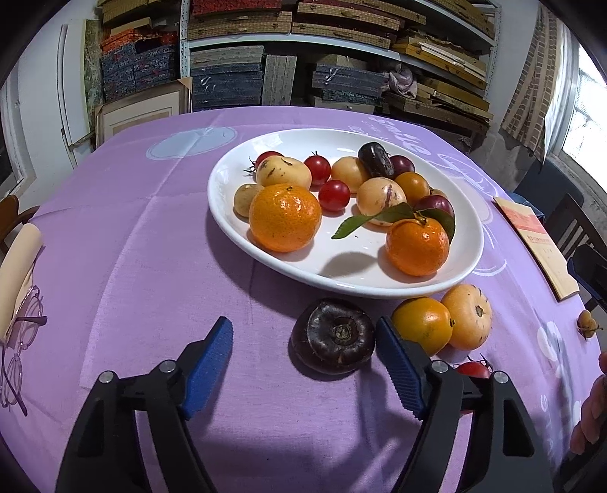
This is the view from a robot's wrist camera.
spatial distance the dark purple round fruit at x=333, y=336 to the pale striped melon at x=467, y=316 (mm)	84
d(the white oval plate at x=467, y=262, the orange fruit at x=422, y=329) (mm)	77
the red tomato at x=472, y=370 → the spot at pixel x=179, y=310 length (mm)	182
